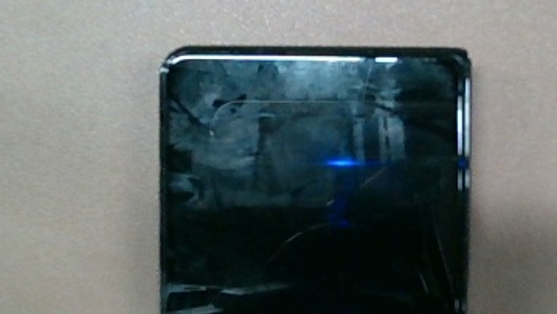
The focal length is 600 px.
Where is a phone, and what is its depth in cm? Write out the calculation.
Location: (317, 174)
Endpoints: (162, 280), (466, 280)
Apparent size = 466 - 162 = 304 px
Actual size ≈ 7.0 cm
Depth = focal length * actual size / apparent size = 600 * 7.0 / 304 = 13.8 cm
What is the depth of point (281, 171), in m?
0.136
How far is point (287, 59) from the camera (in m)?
0.136
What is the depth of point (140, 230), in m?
0.153
